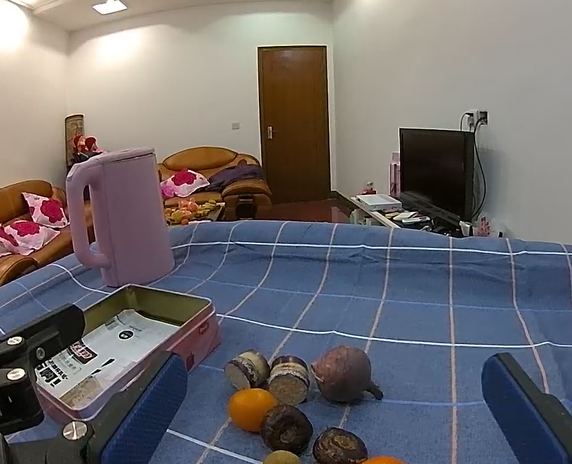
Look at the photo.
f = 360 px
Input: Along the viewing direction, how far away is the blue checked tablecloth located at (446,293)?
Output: The blue checked tablecloth located at (446,293) sits about 43.0 cm away.
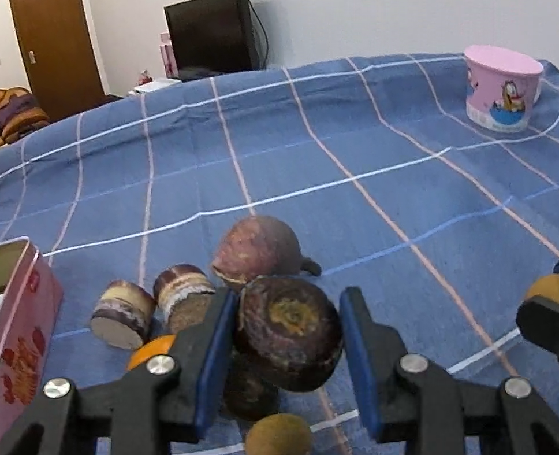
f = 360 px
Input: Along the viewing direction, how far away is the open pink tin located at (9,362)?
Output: The open pink tin located at (9,362) sits about 14.1 cm away.
